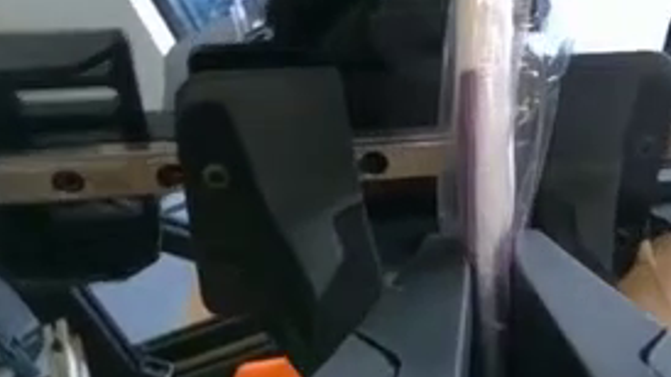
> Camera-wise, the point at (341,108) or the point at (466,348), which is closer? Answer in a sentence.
Of the point at (341,108) and the point at (466,348), the one in front from the camera's view is the point at (466,348).
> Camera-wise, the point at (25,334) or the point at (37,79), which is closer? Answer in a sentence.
Of the point at (25,334) and the point at (37,79), the one in front from the camera's view is the point at (37,79).
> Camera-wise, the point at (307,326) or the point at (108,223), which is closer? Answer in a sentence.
Of the point at (307,326) and the point at (108,223), the one in front from the camera's view is the point at (307,326).
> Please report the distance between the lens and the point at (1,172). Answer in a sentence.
Seen from the camera, the point at (1,172) lies at a depth of 16.3 centimetres.
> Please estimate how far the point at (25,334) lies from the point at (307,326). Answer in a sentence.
The Euclidean distance from the point at (25,334) to the point at (307,326) measures 296.1 centimetres.
